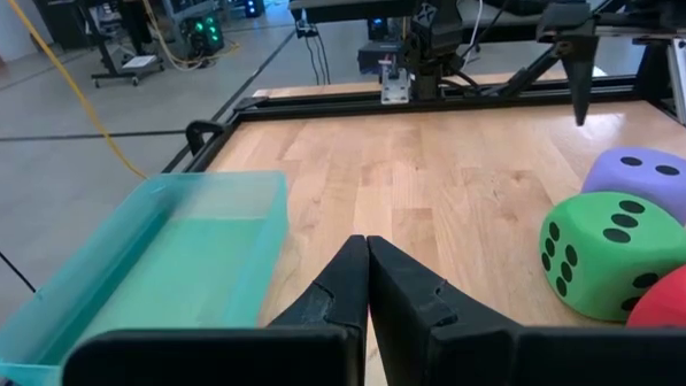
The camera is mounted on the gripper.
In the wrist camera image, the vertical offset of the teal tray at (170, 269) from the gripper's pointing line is 177 millimetres down.
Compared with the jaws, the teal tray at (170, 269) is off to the left.
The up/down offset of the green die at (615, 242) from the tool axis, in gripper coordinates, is 78 millimetres down.
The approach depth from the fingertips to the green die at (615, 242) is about 144 millimetres.
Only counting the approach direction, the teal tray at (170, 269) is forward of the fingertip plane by 260 millimetres.
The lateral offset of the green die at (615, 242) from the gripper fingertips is 199 millimetres right.
